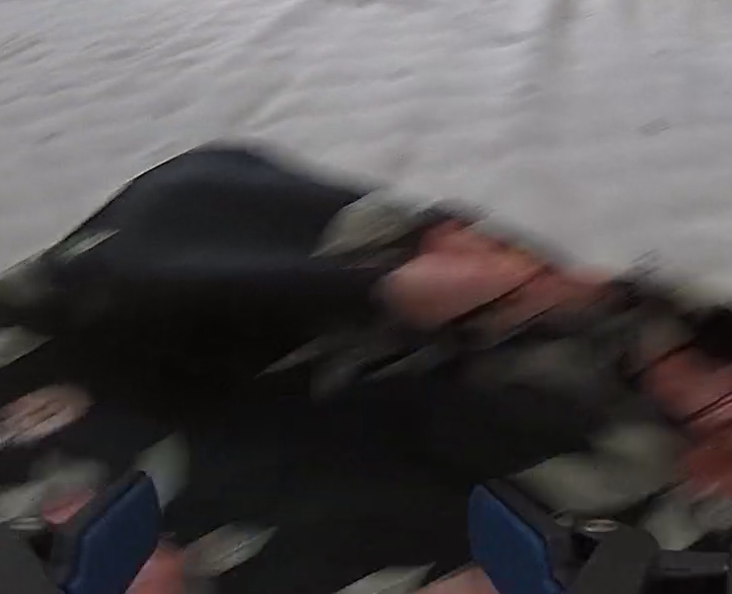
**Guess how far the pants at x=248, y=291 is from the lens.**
246 millimetres

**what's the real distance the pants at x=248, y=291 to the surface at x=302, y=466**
64 millimetres

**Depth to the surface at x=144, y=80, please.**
469 millimetres

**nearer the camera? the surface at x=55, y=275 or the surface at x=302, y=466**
the surface at x=302, y=466

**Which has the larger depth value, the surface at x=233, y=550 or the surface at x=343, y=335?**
the surface at x=343, y=335

